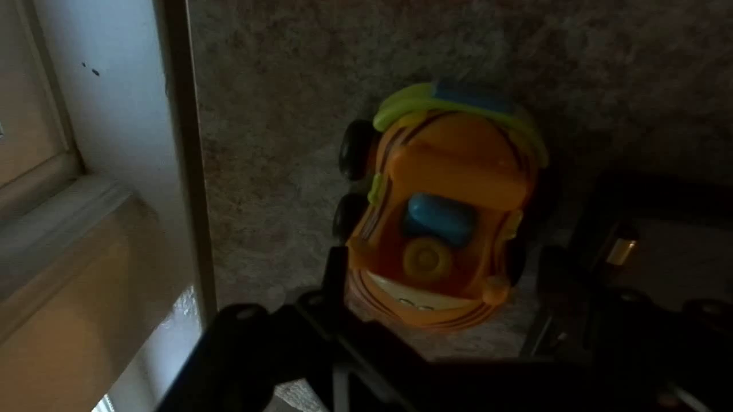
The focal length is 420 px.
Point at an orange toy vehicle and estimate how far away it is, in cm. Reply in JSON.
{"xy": [454, 159], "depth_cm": 14.4}
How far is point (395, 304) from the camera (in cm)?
16.8
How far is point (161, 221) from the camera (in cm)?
35.0
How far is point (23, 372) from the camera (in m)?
0.26
